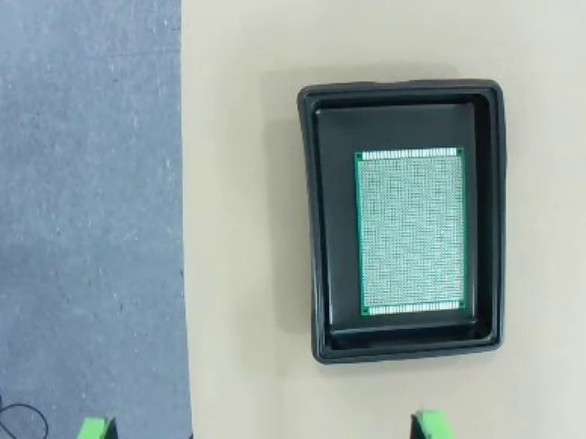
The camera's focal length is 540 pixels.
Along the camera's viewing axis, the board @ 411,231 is 38.2 centimeters out.
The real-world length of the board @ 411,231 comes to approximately 11.9 centimeters.
